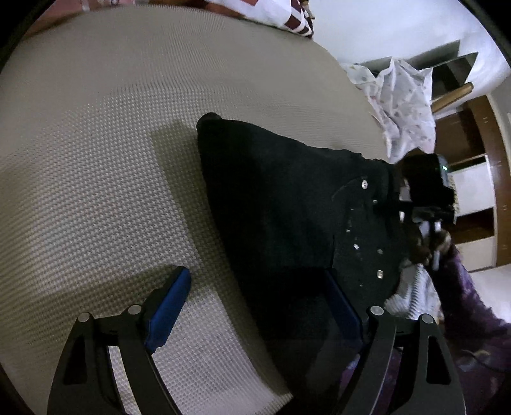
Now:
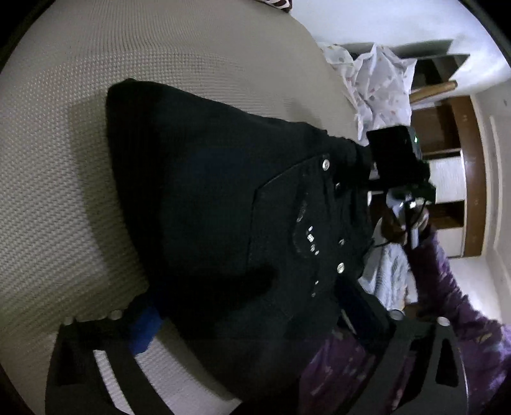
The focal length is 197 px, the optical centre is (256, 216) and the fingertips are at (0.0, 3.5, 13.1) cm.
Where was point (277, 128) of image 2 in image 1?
[329, 157]
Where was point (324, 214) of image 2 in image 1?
[365, 227]
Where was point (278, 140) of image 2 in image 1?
[331, 167]
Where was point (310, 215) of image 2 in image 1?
[355, 227]
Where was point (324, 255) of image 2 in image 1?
[367, 262]
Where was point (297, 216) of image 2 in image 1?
[346, 227]
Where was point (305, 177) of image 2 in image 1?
[350, 195]
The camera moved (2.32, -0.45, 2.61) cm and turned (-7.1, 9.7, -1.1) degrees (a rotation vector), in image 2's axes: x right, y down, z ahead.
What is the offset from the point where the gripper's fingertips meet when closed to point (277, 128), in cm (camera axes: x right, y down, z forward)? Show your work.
Same point in image 1: (329, 157)
Lens distortion: too large to triangulate
Depth by eye: about 12.6 cm
Right of the camera: about 1.5 cm
Down from the camera: about -6.1 cm
From the fingertips = (right, down, depth) - fingertips = (1.5, -6.1, 12.6) - (0.0, 3.5, 13.1) = (1.5, -9.6, -0.5) cm
Between the fingers? no
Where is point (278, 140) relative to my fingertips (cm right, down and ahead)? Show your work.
Same point in image 1: (331, 167)
Lens distortion: too large to triangulate
Depth by eye: about 12.6 cm
Right of the camera: about 1.5 cm
Down from the camera: about -5.1 cm
From the fingertips = (right, down, depth) - fingertips = (1.5, -5.1, 12.6) - (0.0, 3.5, 13.1) = (1.5, -8.6, -0.5) cm
Between the fingers? no
